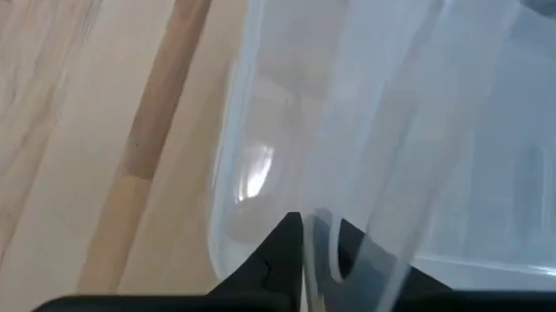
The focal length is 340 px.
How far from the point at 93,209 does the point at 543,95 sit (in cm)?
36.4

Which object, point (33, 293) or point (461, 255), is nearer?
point (33, 293)

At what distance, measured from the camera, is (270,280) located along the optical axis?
62 mm

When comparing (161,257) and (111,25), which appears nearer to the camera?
(161,257)

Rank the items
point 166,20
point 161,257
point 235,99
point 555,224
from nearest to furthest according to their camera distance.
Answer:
point 161,257 < point 235,99 < point 166,20 < point 555,224

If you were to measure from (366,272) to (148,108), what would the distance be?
21.2 cm

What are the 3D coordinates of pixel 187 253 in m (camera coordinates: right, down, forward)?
(-0.053, 0.057, 0.194)

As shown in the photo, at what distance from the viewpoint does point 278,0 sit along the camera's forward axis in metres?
0.239

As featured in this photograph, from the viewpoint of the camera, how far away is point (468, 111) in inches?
10.86

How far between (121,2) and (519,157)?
33.5cm

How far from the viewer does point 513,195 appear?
0.279 meters

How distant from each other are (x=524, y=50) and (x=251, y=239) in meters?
0.271

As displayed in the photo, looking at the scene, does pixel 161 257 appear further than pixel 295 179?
No

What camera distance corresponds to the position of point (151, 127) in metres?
0.237

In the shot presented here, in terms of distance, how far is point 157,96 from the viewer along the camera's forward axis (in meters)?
0.241

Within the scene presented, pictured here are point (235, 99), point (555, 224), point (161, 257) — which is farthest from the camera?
point (555, 224)

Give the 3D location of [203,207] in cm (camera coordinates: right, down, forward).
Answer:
(-4.5, 3.1, 20.1)

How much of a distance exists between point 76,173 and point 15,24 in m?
0.103

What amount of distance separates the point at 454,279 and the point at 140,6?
30.8 cm

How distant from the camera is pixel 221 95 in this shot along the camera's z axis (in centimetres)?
21.3

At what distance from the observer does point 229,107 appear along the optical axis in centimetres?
21.6

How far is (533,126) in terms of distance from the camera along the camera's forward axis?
28.6 cm

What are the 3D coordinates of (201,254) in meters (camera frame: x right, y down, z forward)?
(-0.045, 0.059, 0.197)
